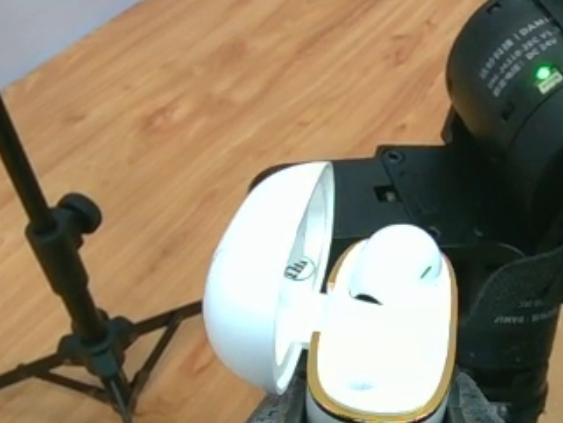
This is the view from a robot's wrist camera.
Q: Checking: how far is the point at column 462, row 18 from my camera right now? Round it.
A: 77 centimetres
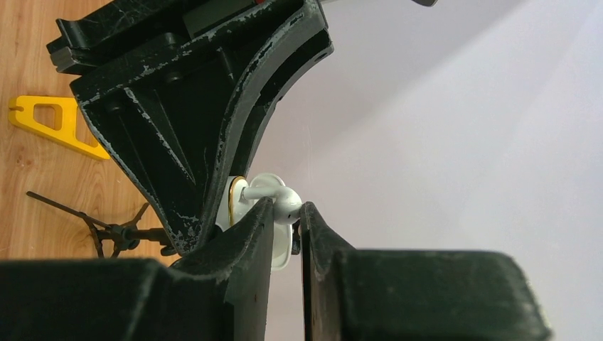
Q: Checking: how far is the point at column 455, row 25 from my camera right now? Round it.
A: 65 centimetres
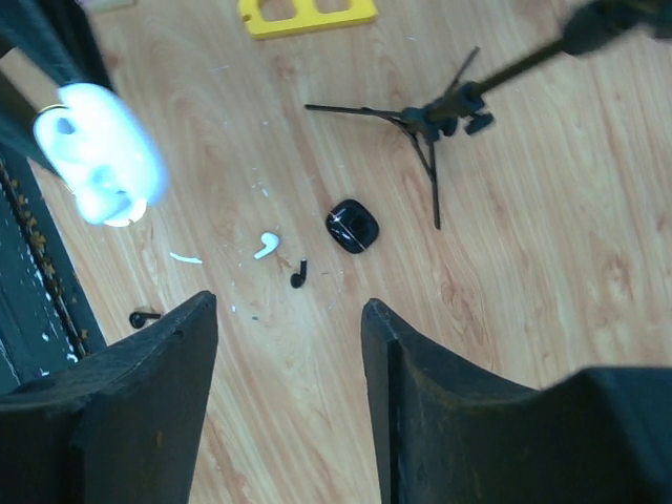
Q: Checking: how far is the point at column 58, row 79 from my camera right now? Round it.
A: 16 centimetres
